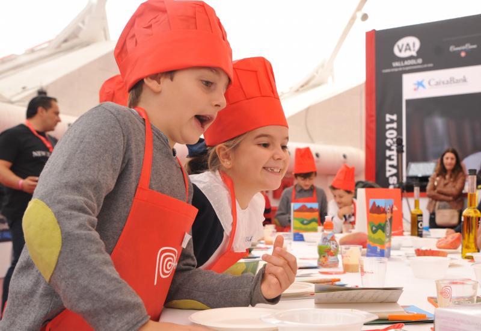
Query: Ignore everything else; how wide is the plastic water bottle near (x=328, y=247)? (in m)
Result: 0.07 meters
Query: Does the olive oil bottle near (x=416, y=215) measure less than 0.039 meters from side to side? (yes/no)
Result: no
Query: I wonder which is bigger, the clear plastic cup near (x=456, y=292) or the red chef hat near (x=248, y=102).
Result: the red chef hat
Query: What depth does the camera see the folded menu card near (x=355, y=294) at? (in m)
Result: 1.87 meters
